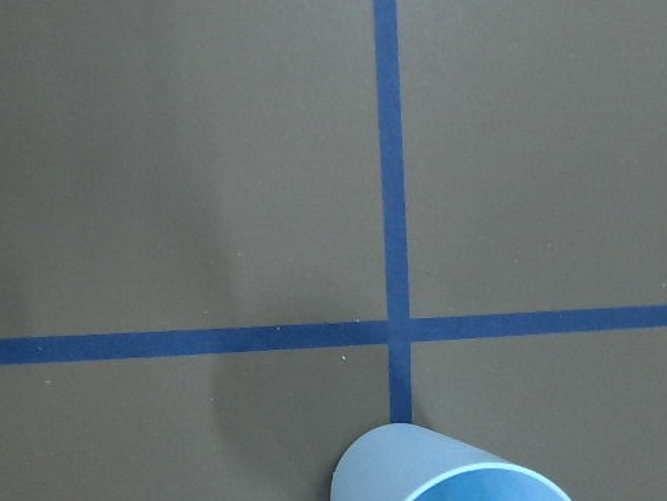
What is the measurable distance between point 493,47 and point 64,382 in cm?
22.2

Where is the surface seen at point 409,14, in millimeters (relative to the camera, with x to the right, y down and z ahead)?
(31, -97, 266)

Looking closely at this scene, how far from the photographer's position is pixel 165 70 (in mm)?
244

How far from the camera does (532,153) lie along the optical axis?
28.1 cm

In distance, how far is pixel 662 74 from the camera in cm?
29.5

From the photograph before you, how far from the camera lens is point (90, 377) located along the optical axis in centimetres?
23.9

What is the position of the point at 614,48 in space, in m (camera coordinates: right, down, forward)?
(0.124, -0.089, 0.289)

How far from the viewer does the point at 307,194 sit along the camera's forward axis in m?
0.258

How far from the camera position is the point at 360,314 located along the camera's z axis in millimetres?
264

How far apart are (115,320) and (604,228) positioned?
215 mm

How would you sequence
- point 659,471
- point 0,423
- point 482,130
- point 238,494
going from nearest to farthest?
point 0,423, point 238,494, point 482,130, point 659,471

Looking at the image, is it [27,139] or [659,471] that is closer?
[27,139]

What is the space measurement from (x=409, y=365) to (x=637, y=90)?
0.160 metres

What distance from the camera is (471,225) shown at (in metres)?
0.275

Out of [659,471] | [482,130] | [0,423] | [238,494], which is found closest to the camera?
[0,423]

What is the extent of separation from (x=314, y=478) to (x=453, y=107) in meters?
0.166

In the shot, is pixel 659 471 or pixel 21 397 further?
pixel 659 471

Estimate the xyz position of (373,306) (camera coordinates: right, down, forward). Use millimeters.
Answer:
(16, 23, 265)

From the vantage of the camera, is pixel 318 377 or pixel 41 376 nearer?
pixel 41 376

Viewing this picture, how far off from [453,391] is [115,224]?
0.514ft

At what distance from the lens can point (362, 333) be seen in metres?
0.264

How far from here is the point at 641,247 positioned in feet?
0.965

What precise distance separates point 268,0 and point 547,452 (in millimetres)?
227
